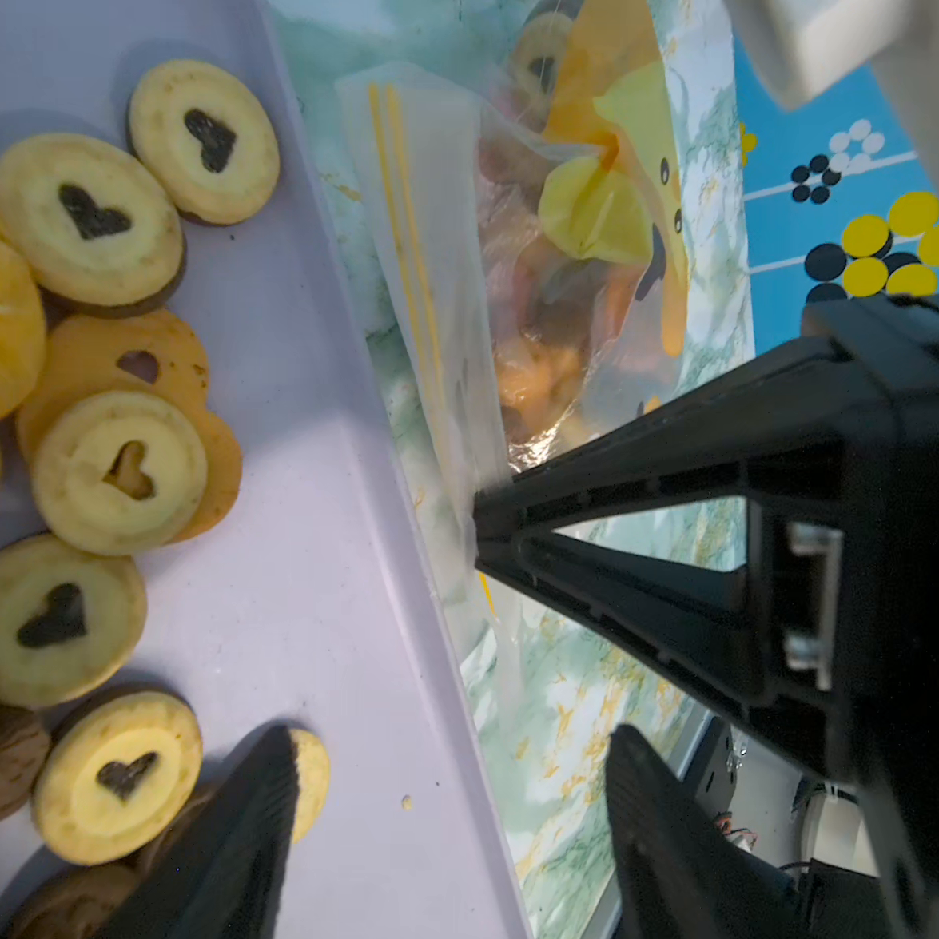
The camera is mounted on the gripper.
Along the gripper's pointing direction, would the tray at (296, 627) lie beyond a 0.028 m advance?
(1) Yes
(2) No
(1) Yes
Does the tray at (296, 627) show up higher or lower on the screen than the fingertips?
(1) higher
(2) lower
(1) higher
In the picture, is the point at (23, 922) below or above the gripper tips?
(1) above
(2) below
(2) below
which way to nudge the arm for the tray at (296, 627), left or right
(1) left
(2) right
(1) left
